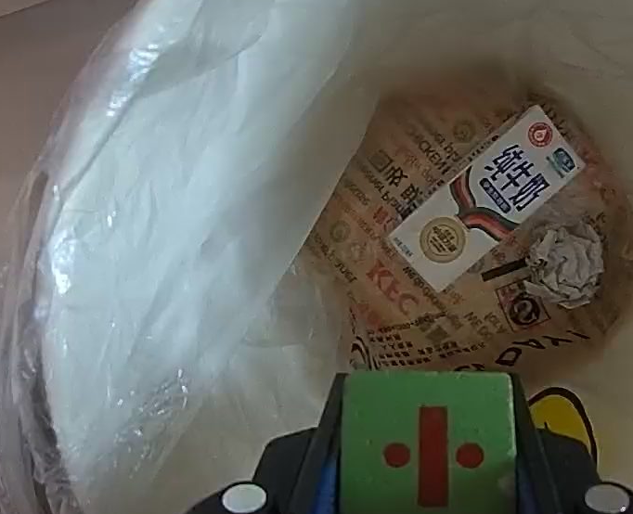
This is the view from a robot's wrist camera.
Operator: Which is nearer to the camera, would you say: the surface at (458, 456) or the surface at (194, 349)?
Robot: The surface at (458, 456)
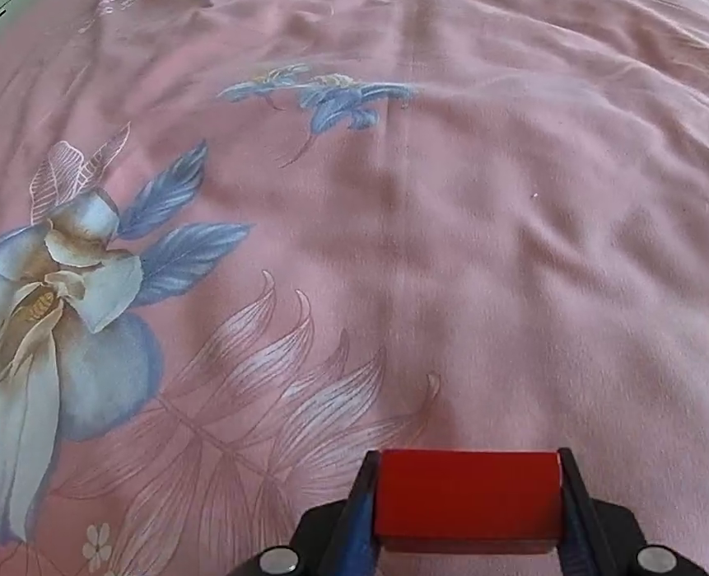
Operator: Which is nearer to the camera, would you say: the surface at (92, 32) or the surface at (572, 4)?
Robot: The surface at (572, 4)
